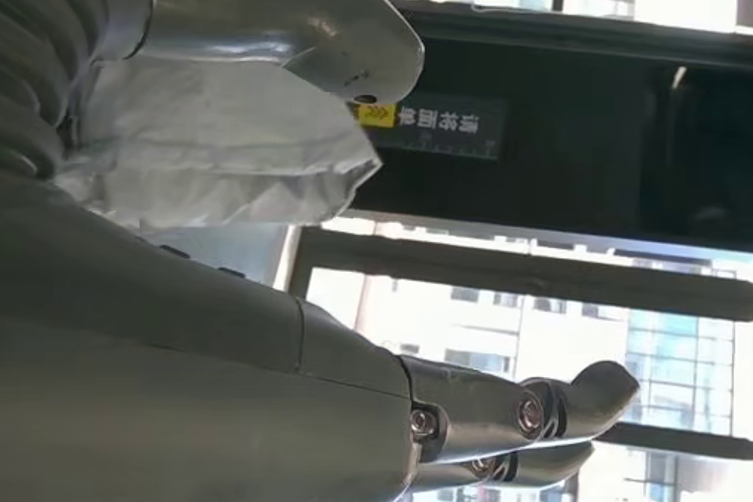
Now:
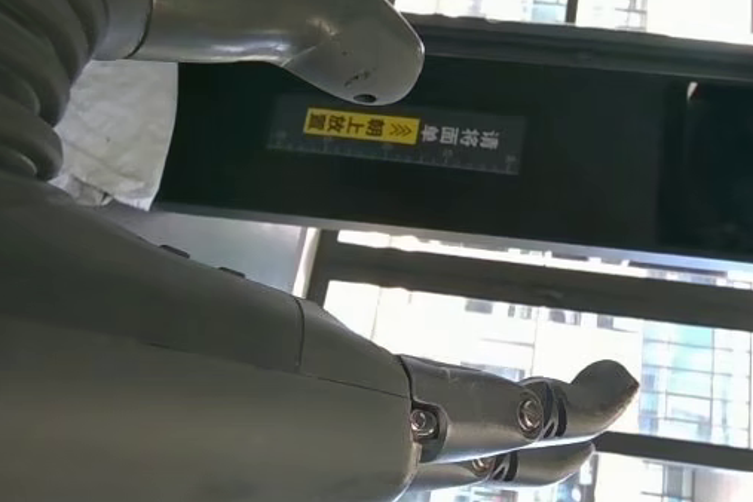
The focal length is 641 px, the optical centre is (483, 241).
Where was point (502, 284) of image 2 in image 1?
[488, 272]
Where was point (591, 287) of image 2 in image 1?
[577, 275]
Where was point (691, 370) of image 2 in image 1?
[675, 358]
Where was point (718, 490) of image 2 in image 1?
[700, 477]
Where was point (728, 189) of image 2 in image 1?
[713, 176]
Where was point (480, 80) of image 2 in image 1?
[463, 64]
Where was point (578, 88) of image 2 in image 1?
[563, 72]
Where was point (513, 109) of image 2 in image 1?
[496, 93]
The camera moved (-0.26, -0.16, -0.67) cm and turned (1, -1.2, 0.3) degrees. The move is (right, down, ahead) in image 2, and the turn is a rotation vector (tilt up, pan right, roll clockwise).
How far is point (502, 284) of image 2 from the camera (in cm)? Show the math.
Match in image 1: (488, 272)
Lens distortion: small
Without the rotation = (488, 272) rotated by (-1, 1.2, -0.3) degrees = (502, 283)
Parallax in y = 283 − 284 = -1 px, too small to triangulate
Depth ≈ 227.3 cm
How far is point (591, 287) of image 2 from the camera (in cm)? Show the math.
Match in image 1: (577, 275)
Lens distortion: small
Without the rotation = (577, 275) rotated by (-1, 1.2, -0.3) degrees = (591, 286)
Parallax in y = 286 − 287 = -1 px, too small to triangulate
Depth ≈ 221.0 cm
